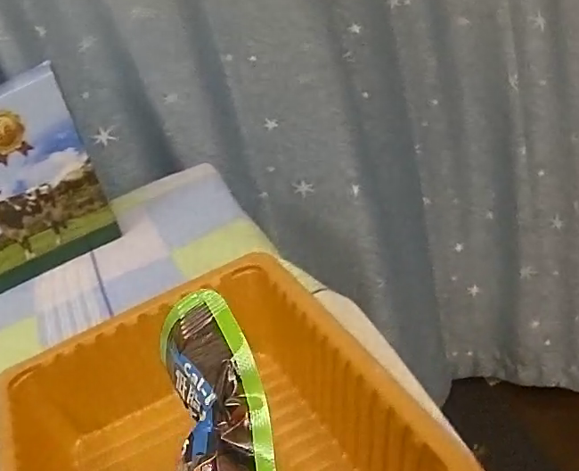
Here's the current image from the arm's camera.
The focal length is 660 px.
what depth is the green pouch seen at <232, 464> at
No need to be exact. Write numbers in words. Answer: Five inches
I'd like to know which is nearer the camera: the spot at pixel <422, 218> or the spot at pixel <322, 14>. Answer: The spot at pixel <322, 14>
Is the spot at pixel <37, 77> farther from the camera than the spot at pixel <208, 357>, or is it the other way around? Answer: The spot at pixel <37, 77>
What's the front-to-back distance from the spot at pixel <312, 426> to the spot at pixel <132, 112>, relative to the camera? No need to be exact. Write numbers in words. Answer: Nineteen inches
